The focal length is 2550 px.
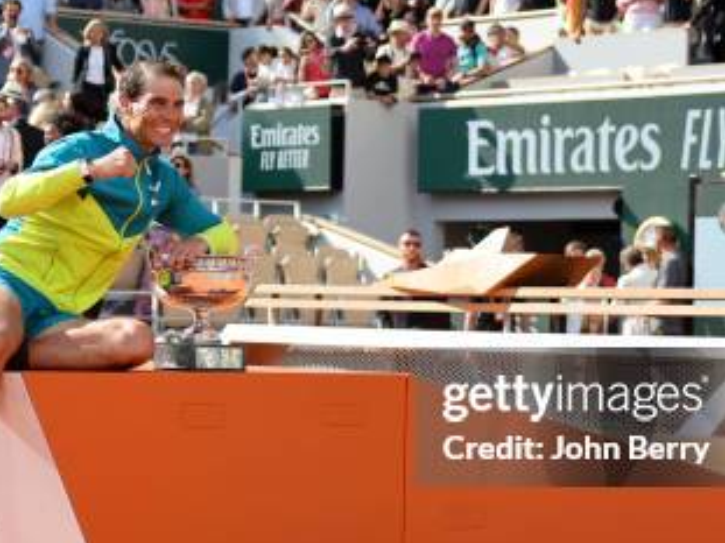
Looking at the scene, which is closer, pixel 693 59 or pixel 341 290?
pixel 341 290

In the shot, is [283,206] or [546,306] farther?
[283,206]

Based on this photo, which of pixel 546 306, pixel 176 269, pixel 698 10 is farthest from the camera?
pixel 698 10

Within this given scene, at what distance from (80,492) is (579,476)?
7.08 ft

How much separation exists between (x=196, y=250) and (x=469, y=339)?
2444mm

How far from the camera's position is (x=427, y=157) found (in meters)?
29.2

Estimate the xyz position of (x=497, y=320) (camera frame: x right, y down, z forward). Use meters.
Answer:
(0.75, 0.27, 14.14)

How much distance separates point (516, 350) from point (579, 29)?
19.0 m

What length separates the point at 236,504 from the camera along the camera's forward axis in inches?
347

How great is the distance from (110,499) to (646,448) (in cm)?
234

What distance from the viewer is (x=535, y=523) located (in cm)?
960

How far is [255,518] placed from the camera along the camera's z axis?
887 centimetres

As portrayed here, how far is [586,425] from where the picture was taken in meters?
9.71

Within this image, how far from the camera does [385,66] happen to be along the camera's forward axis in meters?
28.9

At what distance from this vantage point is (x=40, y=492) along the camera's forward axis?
8555 millimetres

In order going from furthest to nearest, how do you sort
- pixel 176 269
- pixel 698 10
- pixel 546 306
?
pixel 698 10
pixel 546 306
pixel 176 269

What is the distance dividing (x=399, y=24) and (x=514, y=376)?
19.5m

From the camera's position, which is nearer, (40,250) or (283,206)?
(40,250)

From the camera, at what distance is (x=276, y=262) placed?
25.3 m

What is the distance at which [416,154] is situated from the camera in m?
29.4

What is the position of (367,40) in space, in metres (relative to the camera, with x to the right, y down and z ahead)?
(0.05, -2.63, 29.05)

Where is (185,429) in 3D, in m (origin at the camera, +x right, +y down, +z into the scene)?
(-0.60, 0.54, 8.69)

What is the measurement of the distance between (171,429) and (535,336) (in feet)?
9.44
